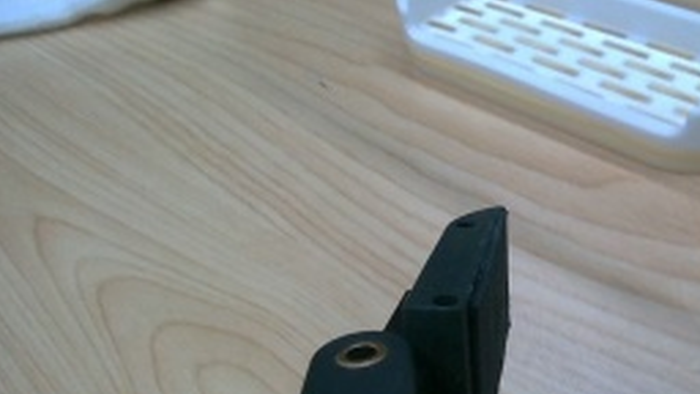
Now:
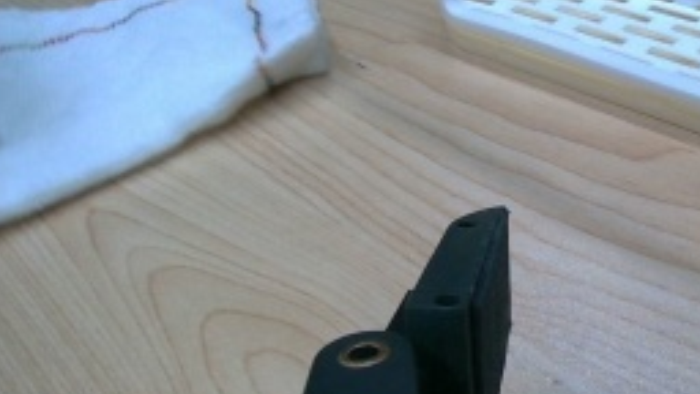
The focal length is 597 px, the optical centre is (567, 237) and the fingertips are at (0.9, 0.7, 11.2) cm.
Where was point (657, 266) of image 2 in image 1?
[600, 288]
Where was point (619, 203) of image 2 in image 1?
[566, 228]
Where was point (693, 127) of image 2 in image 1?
[639, 157]
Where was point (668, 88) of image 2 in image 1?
[617, 121]
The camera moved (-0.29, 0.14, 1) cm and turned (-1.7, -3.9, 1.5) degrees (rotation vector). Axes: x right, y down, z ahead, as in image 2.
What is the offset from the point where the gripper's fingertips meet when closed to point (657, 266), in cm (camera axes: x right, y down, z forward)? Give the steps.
In image 1: (600, 288)
Lens distortion: small
Without the rotation = (600, 288) rotated by (1.7, 3.9, -1.5) degrees = (642, 269)
Parallax in x = 642 - 657 = -15 px
Pixels from centre = 642 - 567 = 75 px
Depth = (focal length * move right - pixels from centre * move ahead) / parallax = (597 * (-0.29) - 75 * 1) / (-15) = (-173.13 - 75) / (-15) = -248.13 / (-15) = 16.5 cm
Right of the camera = (x - centre x) * depth / focal length = (657 - 567) * 16.5 / 597 = 2.5 cm
Down from the camera = (y - centre y) * depth / focal length = (266 - 237) * 16.5 / 597 = 0.8 cm
From the fingertips = (right, down, depth) - fingertips = (2.5, 0.8, 16.5) - (0.9, 0.7, 11.2) = (1.6, 0.1, 5.3) cm
Would the fingertips close on that exact spot? no
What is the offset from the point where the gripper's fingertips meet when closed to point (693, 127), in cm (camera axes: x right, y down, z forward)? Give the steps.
In image 1: (639, 157)
Lens distortion: small
Without the rotation = (639, 157) rotated by (1.7, 3.9, -1.5) degrees = (679, 136)
Parallax in x = 679 - 693 = -14 px
Pixels from centre = 679 - 567 = 112 px
Depth = (focal length * move right - pixels from centre * move ahead) / parallax = (597 * (-0.29) - 112 * 1) / (-14) = (-173.13 - 112) / (-14) = -285.13 / (-14) = 20.4 cm
Right of the camera = (x - centre x) * depth / focal length = (693 - 567) * 20.4 / 597 = 4.3 cm
Down from the camera = (y - centre y) * depth / focal length = (127 - 237) * 20.4 / 597 = -3.8 cm
From the fingertips = (right, down, depth) - fingertips = (4.3, -3.8, 20.4) - (0.9, 0.7, 11.2) = (3.4, -4.5, 9.2) cm
Would the fingertips close on that exact spot? no
